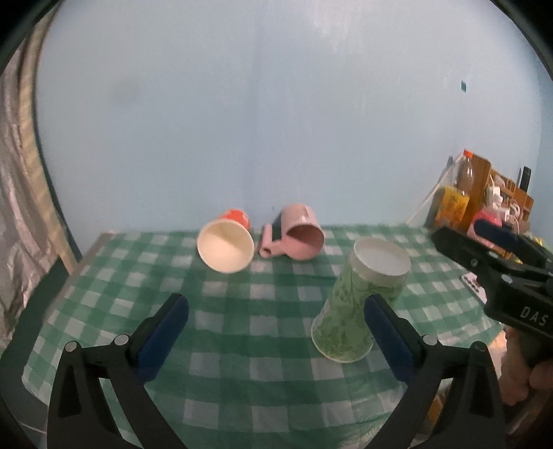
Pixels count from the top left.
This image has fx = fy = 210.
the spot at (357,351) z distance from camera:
199 millimeters
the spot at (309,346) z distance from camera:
230 millimeters
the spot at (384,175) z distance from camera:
438 millimeters
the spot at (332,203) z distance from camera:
457 millimeters
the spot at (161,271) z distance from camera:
311 millimeters
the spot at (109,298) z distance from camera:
240 millimeters
